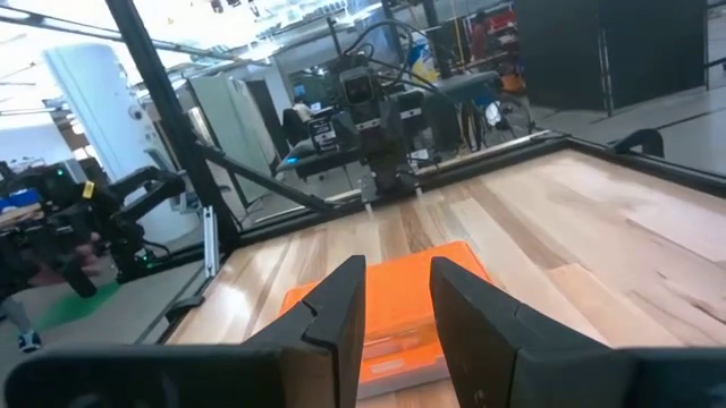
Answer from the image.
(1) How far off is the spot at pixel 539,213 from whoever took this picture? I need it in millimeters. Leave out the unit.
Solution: 520
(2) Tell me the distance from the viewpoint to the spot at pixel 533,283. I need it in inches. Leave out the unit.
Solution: 15.1
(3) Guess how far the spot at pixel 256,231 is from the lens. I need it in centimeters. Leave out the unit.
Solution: 79.8
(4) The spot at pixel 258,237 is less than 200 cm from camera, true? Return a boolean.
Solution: True
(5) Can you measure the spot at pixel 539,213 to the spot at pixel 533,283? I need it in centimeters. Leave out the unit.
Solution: 17.0
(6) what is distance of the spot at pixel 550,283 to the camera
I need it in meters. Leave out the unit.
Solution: 0.375
